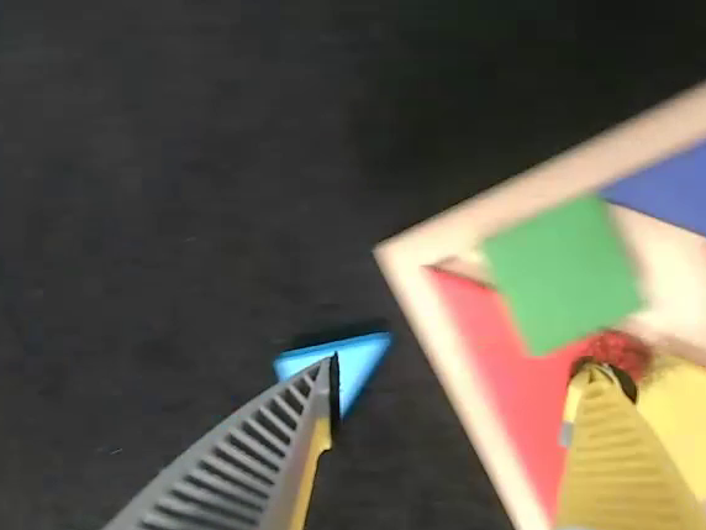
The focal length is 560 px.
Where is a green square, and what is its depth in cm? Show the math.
Position in the image: (560, 266)
Endpoints: (505, 299), (624, 248)
Apparent size = sqrt((624 - 505)^2 + (299 - 248)^2) = 129 px
Actual size: about 3.4 cm
Depth = focal length * actual size / apparent size = 560 * 3.4 / 129 = 14.8 cm
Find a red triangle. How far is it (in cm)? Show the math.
Position in the image: (525, 383)
Endpoints: (490, 394), (587, 346)
Apparent size = sqrt((587 - 490)^2 + (394 - 346)^2) = 108 px
Actual size: about 3.1 cm
Depth = focal length * actual size / apparent size = 560 * 3.1 / 108 = 16.1 cm
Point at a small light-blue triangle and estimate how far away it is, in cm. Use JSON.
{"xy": [361, 352], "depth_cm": 16.8}
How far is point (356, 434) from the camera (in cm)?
18.4
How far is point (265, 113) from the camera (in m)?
0.170
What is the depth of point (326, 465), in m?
0.187
